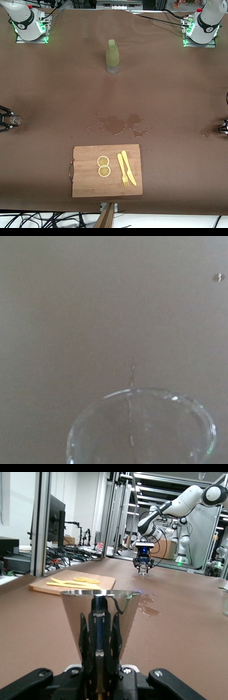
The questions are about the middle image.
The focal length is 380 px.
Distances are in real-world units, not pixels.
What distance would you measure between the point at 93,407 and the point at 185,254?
0.17 meters

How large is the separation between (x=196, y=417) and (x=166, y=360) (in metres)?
0.05

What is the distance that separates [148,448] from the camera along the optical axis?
19.6cm

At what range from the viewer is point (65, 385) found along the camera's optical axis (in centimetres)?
24.6

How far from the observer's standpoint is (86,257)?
0.35 meters

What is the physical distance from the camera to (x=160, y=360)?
241 millimetres

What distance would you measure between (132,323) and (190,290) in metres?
0.05

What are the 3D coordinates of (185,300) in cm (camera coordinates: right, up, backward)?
(5.3, 3.6, -27.7)

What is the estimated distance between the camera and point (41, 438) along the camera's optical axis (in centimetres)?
22.1

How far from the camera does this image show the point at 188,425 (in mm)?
203

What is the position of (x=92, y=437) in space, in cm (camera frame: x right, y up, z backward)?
(-1.1, -4.7, -20.8)

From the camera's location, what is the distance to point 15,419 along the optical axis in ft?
0.78

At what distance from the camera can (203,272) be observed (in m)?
0.30

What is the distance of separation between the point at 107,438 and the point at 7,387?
8.5 cm

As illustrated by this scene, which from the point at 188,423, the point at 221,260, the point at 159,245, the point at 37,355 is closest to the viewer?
the point at 188,423

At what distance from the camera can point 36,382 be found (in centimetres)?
25.5

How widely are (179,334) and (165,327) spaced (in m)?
0.01

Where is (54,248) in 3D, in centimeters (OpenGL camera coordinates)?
(-5.4, 9.5, -37.5)

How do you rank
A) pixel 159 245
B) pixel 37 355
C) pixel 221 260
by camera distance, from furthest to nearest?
pixel 159 245 > pixel 221 260 > pixel 37 355

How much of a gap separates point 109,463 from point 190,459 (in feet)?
0.14

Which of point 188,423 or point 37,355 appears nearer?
point 188,423

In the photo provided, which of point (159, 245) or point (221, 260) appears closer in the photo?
point (221, 260)
